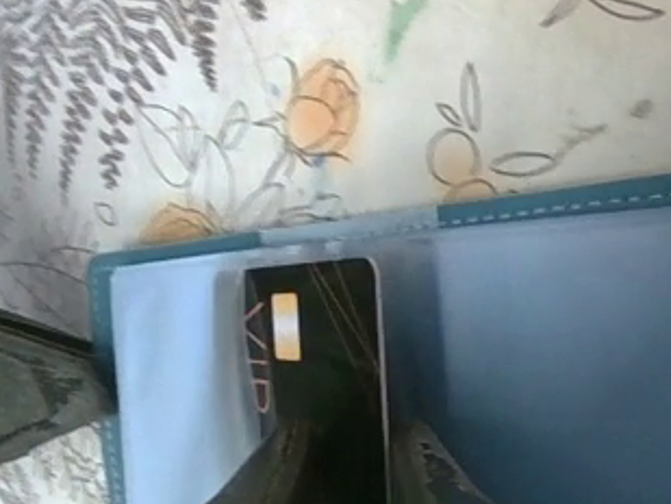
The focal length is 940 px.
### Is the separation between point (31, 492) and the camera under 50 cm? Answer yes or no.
Yes

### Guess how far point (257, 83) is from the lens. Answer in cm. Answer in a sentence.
The camera is separated from point (257, 83) by 18 cm.

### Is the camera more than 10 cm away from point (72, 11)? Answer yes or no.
Yes

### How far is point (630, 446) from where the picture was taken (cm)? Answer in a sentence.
The camera sees point (630, 446) at a depth of 12 cm.

